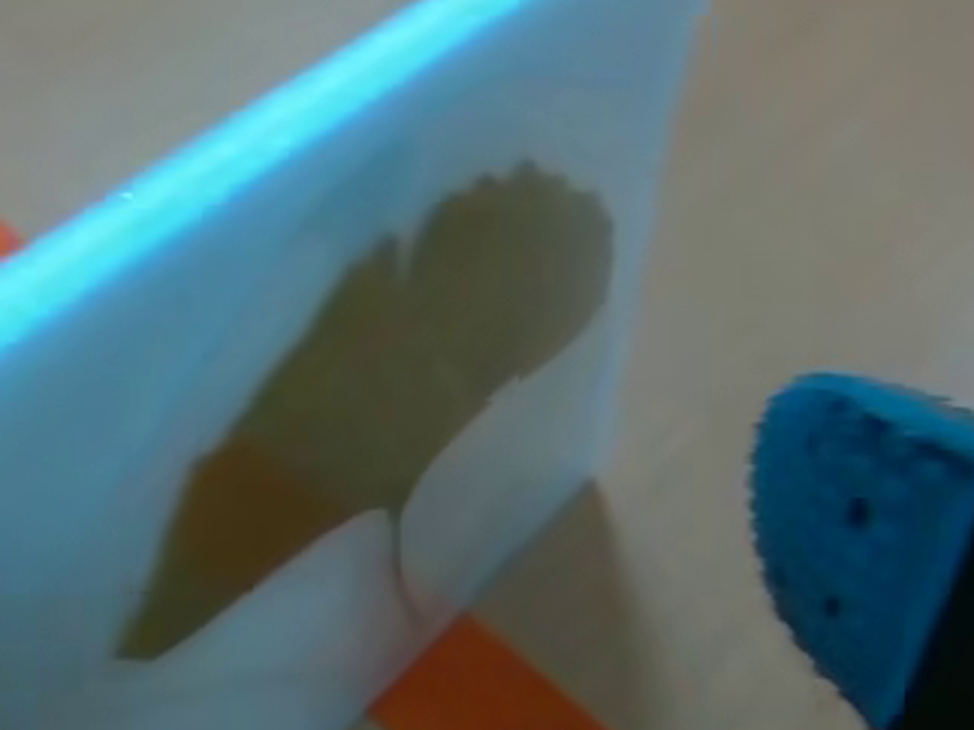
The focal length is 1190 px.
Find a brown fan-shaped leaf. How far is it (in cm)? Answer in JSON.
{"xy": [420, 354], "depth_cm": 10.9}
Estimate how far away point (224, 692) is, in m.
0.118
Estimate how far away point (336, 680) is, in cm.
14.1
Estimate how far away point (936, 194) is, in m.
0.202
